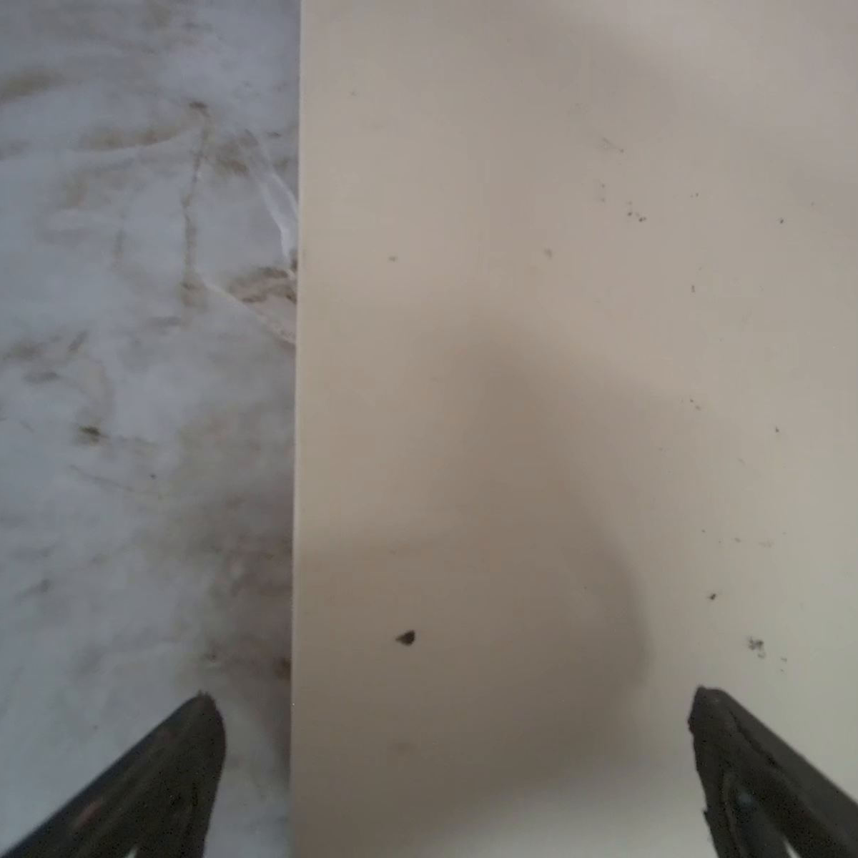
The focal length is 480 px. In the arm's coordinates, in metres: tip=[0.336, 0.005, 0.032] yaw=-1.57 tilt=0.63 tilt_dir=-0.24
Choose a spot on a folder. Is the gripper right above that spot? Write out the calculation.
Folder: at (657, 372)
Where the gripper would land: (447, 716)
Error right in the picture: about 0.055 m
Error up in the picture: about 0.072 m
Picture right, in the arm's axes = (cos(yaw), sin(yaw)) = (cos(-1.57), sin(-1.57)) = (0.001, -1.000)
Picture up, in the arm's axes = (-sin(yaw), cos(yaw)) = (1.000, 0.001)
Move = error right * picture right + error up * picture up = 0.055 * (0.001, -1.000) + 0.072 * (1.000, 0.001) = (0.072, -0.055) m
Goal = tip + move = (0.336, 0.005) + (0.072, -0.055) = (0.408, -0.050) m
Distance to move = sqrt(0.072^2 + (-0.055)^2) = 0.091 m
Lined up (within 0.02 m)? 0.091 >= 0.02, so no
